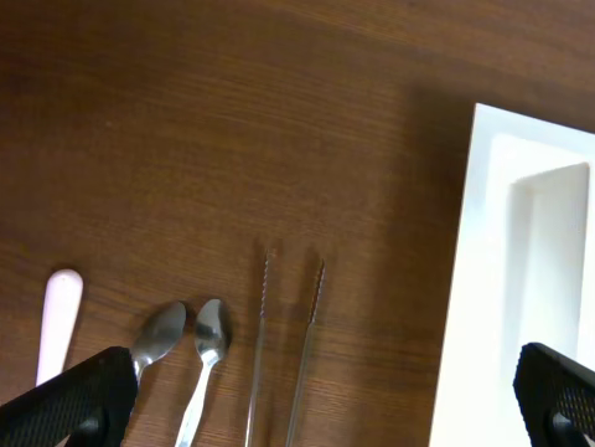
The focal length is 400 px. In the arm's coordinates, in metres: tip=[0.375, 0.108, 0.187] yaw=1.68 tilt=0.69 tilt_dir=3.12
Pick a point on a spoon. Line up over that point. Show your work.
Spoon: at (163, 328)
Going straight down, the gripper lands at: (297, 332)
Offset right in the picture ≈ -0.091 m
Offset up in the picture ≈ 0.002 m
Picture right, in the arm's axes = (cos(yaw), sin(yaw)) = (cos(1.68), sin(1.68)) = (-0.109, 0.994)
Picture up, in the arm's axes = (-sin(yaw), cos(yaw)) = (-0.994, -0.109)
Move = offset right * picture right + offset up * picture up = -0.091 * (-0.109, 0.994) + 0.002 * (-0.994, -0.109) = (0.008, -0.091) m
Goal = tip + move = (0.375, 0.108) + (0.008, -0.091) = (0.383, 0.017) m
Length of the move = sqrt(0.008^2 + (-0.091)^2) = 0.091 m
Lined up before moving (within 0.02 m)? 0.091 >= 0.02, so no
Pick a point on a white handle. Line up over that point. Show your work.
White handle: at (63, 284)
Going straight down, the gripper lands at: (297, 332)
Offset right in the picture ≈ -0.160 m
Offset up in the picture ≈ 0.030 m
Picture right, in the arm's axes = (cos(yaw), sin(yaw)) = (cos(1.68), sin(1.68)) = (-0.109, 0.994)
Picture up, in the arm's axes = (-sin(yaw), cos(yaw)) = (-0.994, -0.109)
Move = offset right * picture right + offset up * picture up = -0.160 * (-0.109, 0.994) + 0.030 * (-0.994, -0.109) = (-0.012, -0.162) m
Goal = tip + move = (0.375, 0.108) + (-0.012, -0.162) = (0.363, -0.054) m
Length of the move = sqrt((-0.012)^2 + (-0.162)^2) = 0.162 m
Lined up before moving (within 0.02 m)? 0.162 >= 0.02, so no
